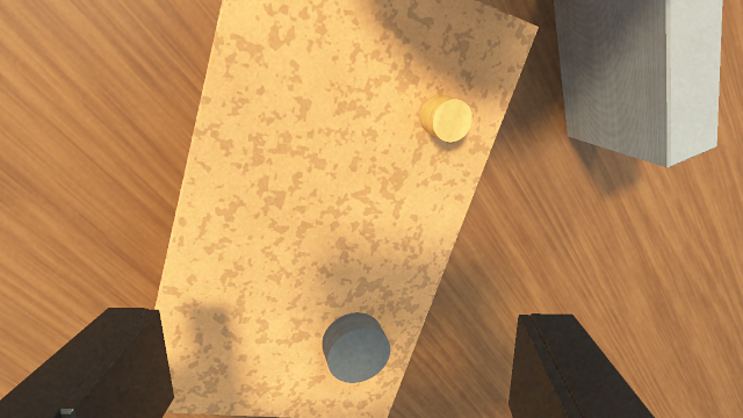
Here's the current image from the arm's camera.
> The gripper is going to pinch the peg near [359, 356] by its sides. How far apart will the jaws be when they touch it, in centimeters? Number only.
2.0
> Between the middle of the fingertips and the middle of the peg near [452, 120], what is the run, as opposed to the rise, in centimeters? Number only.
5.8
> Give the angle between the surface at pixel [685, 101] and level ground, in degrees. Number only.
0
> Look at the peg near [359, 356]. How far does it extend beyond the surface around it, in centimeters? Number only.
0.9
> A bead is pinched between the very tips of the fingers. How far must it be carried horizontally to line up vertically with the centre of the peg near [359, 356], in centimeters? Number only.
3.3
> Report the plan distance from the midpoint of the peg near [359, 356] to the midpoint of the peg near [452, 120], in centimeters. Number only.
7.5
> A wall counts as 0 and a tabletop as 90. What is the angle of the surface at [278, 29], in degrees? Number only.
90
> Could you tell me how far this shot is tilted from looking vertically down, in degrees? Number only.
27
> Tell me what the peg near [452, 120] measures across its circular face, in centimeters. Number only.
1.1
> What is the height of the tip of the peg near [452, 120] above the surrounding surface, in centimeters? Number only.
0.9
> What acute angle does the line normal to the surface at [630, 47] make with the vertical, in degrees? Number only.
90
